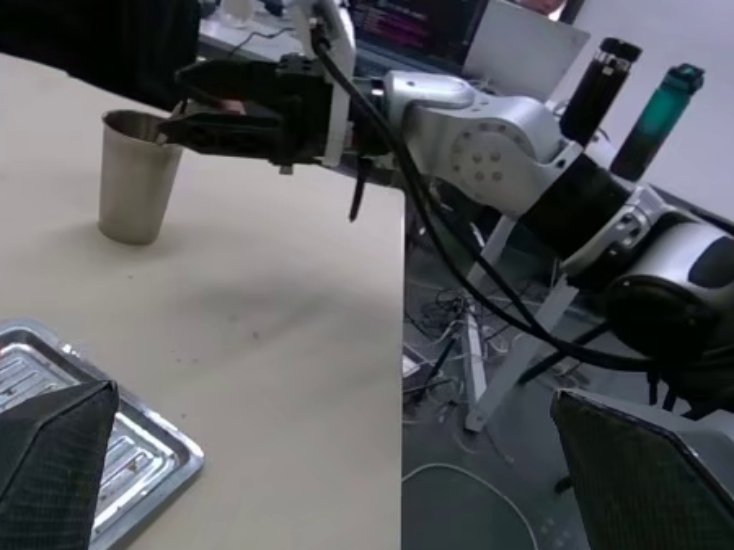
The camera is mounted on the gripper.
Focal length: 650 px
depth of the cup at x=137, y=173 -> The camera is 44.9 cm from the cup at x=137, y=173.
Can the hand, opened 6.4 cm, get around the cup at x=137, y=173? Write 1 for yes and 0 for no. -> 1
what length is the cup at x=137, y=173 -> 9.6 cm.
